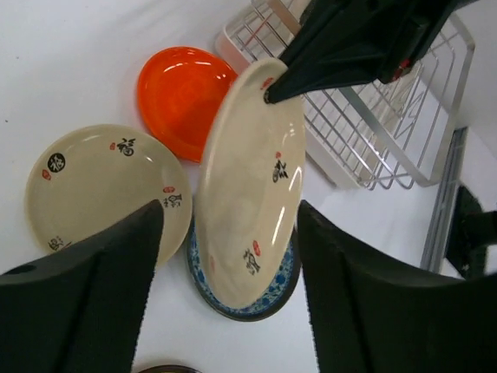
Query: With respect to the orange plate at x=184, y=82, is the blue plate at x=278, y=292 on the right or the left as seen in the photo?
Result: right
Query: Looking from the blue plate at x=278, y=292 in the image, is the orange plate at x=184, y=82 up or down?
Result: up
Query: If a person carried the cream plate at x=247, y=197 to the blue plate at x=278, y=292, would they be moving it farther from the camera or closer to the camera?
Result: farther
Query: Down or up in the picture: which way must the cream plate at x=247, y=197 go to end up at the orange plate at x=184, y=82?
Result: up
